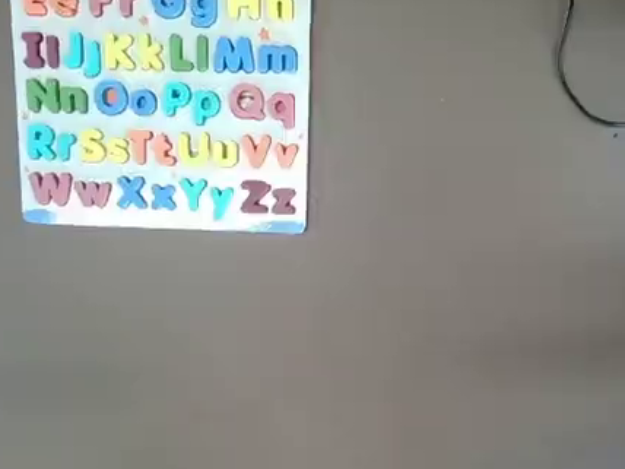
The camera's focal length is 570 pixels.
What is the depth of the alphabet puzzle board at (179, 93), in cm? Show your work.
True size ≈ 29.9 cm
Edges: (16, 93), (308, 93)
Size in pixels = 308 - 16 = 292 px
Depth = focal length × true size / size in pixels = 570 × 29.9 / 292 = 58.4 cm
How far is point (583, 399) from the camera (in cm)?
59.6
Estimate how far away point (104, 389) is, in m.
0.62
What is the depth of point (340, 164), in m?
0.57
